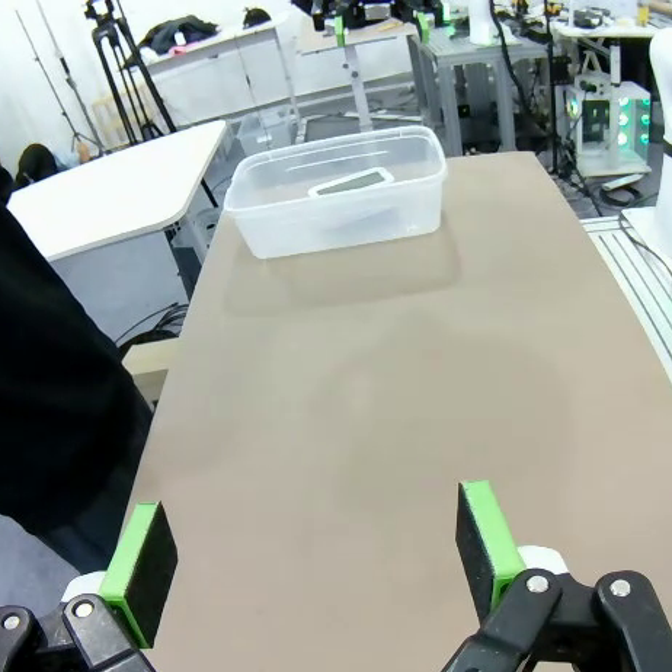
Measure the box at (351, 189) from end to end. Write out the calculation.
Physical size: about 32.1 cm
Edges: (224, 210), (446, 175)
Size in pixels = sqrt((446 - 224)^2 + (210 - 175)^2) = 225 px
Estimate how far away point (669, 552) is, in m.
0.358
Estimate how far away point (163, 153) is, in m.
1.330
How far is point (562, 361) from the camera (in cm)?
53.7
